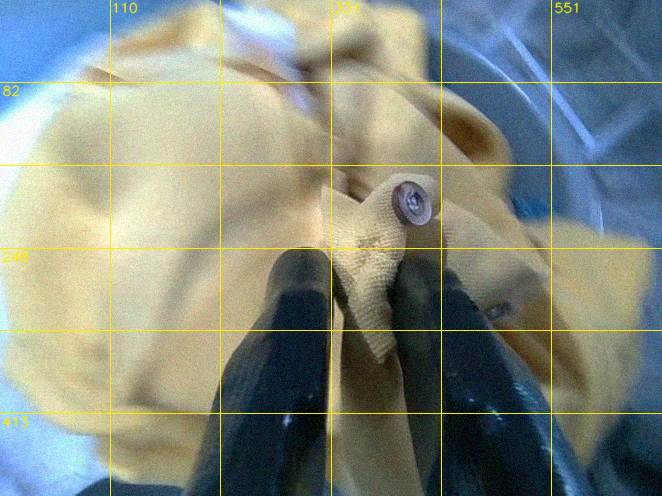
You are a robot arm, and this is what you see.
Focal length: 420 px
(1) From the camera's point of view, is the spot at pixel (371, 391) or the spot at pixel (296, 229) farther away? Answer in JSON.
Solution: {"answer": "spot at pixel (296, 229)"}
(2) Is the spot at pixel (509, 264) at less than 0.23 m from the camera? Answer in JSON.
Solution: {"answer": true}
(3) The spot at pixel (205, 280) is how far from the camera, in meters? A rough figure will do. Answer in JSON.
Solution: {"answer_m": 0.11}
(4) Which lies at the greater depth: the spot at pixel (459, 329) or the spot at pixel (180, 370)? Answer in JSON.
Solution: {"answer": "spot at pixel (180, 370)"}
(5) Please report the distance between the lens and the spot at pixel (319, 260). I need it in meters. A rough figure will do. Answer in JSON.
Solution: {"answer_m": 0.09}
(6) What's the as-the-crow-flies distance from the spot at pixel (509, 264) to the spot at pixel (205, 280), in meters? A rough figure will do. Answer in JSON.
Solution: {"answer_m": 0.08}
